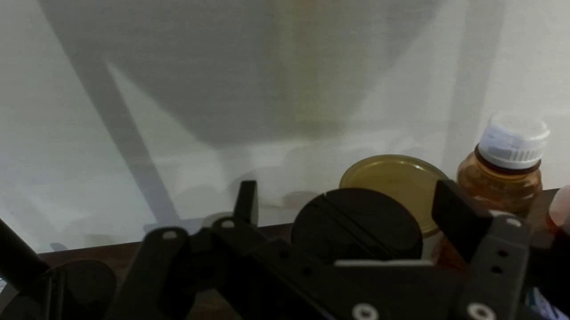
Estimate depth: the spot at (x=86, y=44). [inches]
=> 12.6
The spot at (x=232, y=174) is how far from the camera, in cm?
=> 42.9
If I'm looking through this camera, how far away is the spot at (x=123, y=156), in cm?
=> 40.3
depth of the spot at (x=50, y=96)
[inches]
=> 13.8
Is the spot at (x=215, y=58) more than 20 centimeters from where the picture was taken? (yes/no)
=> Yes
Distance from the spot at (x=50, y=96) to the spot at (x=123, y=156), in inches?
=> 3.9
